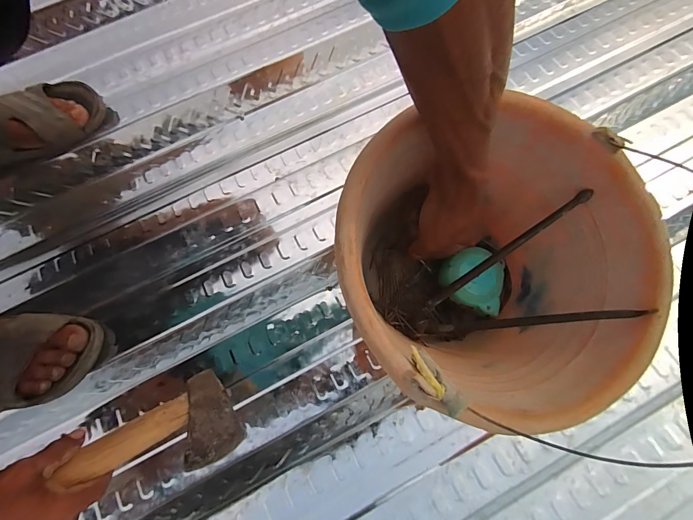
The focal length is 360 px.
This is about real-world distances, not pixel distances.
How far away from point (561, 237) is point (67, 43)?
2.945 ft

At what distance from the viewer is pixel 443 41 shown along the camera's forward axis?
0.544 ft

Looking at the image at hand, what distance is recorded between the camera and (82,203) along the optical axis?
22.40 inches

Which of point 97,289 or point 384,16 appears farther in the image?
point 97,289

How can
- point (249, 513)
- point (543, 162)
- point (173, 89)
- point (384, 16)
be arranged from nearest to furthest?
1. point (384, 16)
2. point (543, 162)
3. point (249, 513)
4. point (173, 89)

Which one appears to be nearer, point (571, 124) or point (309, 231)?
point (571, 124)

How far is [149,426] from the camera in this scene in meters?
0.364

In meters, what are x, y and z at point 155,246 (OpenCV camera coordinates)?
(-0.255, -0.017, 0.477)

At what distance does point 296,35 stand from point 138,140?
310 millimetres

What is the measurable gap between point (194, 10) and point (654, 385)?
955 mm

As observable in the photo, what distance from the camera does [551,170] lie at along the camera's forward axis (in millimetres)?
337

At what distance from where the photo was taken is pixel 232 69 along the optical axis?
56.5 cm

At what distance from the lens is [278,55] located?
1.895 ft

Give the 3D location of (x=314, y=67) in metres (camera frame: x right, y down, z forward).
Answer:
(-0.055, -0.329, 0.612)

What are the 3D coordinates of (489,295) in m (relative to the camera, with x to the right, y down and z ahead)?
(0.172, 0.043, 0.432)

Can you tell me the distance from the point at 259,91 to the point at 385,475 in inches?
22.61

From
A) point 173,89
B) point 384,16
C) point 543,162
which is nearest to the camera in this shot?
point 384,16

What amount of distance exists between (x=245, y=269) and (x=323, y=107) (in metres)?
0.315

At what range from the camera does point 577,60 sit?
55.3 centimetres

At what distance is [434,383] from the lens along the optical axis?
10.15 inches

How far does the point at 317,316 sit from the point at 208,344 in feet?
0.483

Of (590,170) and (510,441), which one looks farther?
(510,441)

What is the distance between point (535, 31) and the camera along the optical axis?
637 millimetres
